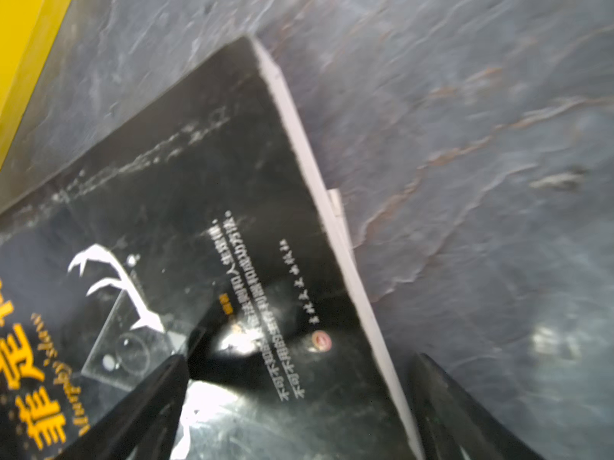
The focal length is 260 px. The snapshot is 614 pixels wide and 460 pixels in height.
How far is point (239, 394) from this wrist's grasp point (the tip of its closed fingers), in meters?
0.023

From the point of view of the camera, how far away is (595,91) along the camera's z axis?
0.232 ft

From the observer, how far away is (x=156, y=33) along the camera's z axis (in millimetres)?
134

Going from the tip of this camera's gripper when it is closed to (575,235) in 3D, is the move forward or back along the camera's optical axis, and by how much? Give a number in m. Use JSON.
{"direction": "back", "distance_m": 0.019}

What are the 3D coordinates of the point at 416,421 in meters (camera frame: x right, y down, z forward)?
(0.037, 0.060, 0.091)

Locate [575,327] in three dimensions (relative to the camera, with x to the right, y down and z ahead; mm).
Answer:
(78, 27, 80)

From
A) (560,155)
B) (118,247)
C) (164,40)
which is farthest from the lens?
(164,40)

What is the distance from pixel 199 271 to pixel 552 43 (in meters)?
0.125

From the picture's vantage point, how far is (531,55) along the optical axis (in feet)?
0.245

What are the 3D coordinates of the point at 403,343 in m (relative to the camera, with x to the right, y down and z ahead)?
(0.036, 0.040, 0.101)

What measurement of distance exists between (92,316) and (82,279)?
1.5 cm

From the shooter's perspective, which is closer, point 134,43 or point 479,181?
point 479,181

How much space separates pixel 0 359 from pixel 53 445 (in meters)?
0.047

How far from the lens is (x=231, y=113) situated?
82 mm

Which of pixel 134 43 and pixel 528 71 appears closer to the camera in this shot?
pixel 528 71

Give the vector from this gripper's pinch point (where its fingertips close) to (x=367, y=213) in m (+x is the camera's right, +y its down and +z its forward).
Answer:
(0.028, -0.054, 0.004)

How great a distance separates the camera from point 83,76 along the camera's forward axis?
0.167 meters

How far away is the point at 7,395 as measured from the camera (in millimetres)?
126

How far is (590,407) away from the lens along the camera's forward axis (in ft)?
0.266

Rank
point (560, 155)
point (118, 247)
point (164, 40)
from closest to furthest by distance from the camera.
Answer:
point (560, 155) < point (118, 247) < point (164, 40)

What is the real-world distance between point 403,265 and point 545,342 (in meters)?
0.045

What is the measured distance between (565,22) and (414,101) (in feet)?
0.130

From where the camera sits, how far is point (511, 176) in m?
0.081

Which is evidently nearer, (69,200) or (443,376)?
(443,376)

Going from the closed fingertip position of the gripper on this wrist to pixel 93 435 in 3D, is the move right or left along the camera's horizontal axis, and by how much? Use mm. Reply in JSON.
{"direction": "left", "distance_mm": 47}

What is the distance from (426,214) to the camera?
0.301ft

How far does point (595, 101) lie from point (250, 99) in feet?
0.315
